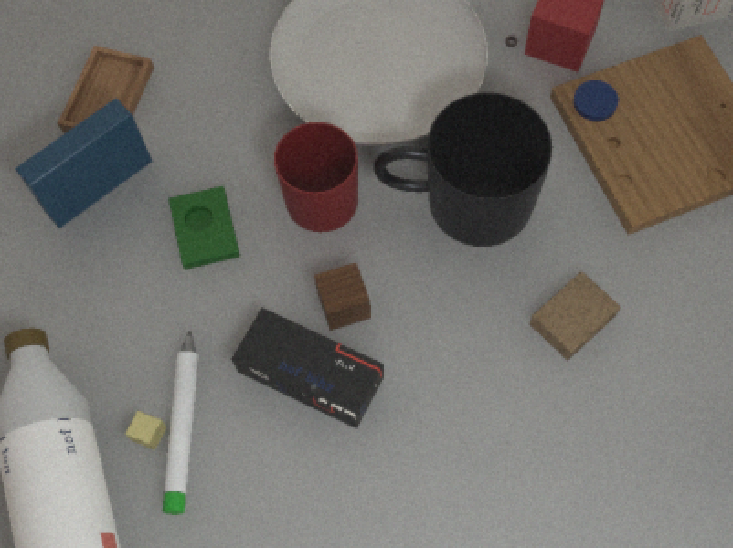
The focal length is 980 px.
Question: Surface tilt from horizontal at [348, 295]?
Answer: 1°

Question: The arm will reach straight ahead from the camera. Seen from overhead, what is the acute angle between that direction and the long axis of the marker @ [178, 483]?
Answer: 5°

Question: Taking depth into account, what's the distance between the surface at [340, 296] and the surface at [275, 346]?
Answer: 6.2 centimeters

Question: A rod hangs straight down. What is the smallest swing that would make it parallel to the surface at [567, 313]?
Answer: 90°

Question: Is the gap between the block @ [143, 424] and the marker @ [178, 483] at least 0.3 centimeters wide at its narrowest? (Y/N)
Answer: Y

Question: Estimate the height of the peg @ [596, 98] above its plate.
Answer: 0.6 centimeters

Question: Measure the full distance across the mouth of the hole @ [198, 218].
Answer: 2.3 centimeters

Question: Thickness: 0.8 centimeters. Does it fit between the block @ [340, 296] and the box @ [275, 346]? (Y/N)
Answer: Y

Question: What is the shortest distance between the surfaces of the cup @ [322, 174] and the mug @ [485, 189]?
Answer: 1.2 centimeters

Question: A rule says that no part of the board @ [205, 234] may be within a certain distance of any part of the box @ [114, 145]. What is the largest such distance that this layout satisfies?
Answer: 4.2 centimeters

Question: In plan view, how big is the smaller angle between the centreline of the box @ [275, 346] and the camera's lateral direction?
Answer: 27°

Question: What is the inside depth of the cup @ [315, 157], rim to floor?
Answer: 6.0 centimeters

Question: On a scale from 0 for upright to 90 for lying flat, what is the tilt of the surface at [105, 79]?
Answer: 90°

